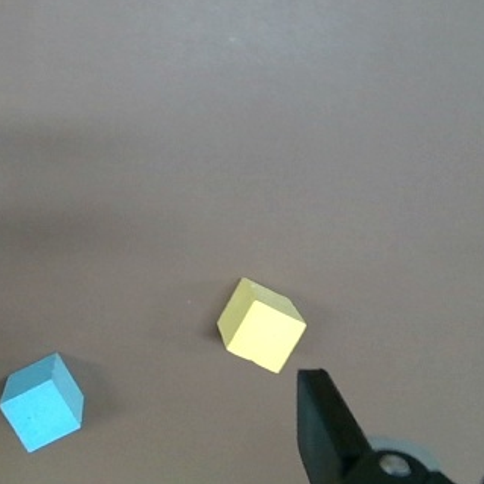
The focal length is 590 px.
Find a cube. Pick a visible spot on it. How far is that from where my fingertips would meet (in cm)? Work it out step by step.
Where the fingertips would meet: at (125, 378), depth: about 16.4 cm
Cube: at (260, 325), depth: about 56.2 cm
Ahead = object depth - fingertip depth = 56.2 - 16.4 = 39.8 cm
Right of the fingertips: about 10.2 cm
Down from the fingertips: about 9.4 cm
Total distance = sqrt(ahead^2 + right^2 + down^2) = sqrt(39.8^2 + 10.2^2 + 9.4^2) = 42.1 cm
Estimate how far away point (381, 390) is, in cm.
65.5
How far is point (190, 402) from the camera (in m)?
0.647
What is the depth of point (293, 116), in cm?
59.5
